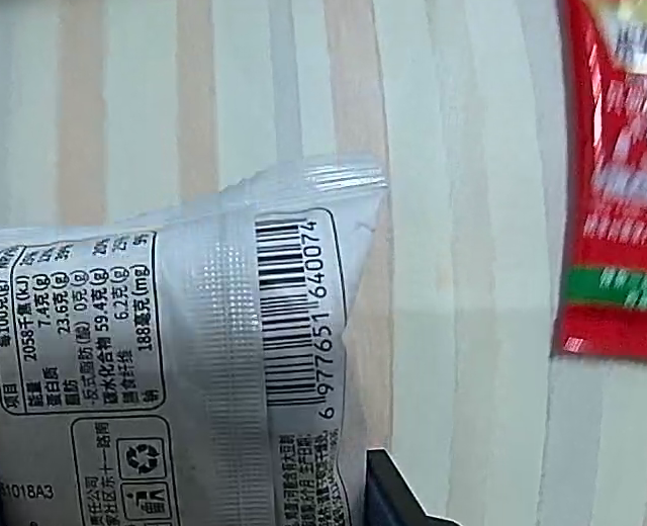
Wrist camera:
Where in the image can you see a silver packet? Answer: (180, 401)
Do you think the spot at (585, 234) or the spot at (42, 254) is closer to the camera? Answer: The spot at (42, 254)
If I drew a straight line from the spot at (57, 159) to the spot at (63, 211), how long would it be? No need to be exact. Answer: ~0.02 m
